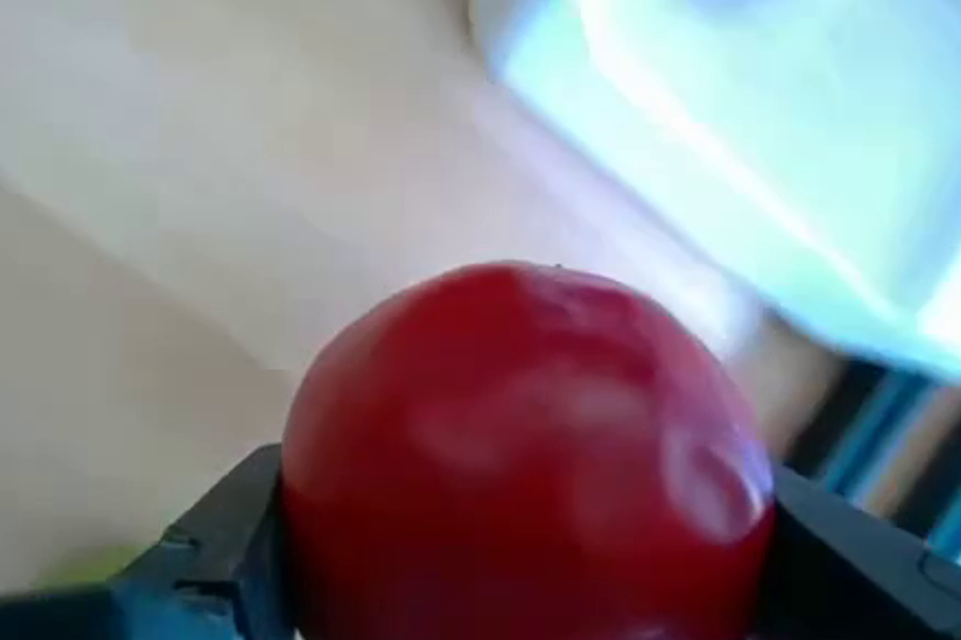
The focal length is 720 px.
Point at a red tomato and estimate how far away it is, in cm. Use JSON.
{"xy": [526, 467], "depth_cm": 7.6}
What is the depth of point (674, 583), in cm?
7.7
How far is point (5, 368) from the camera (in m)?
0.195
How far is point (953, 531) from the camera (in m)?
0.273
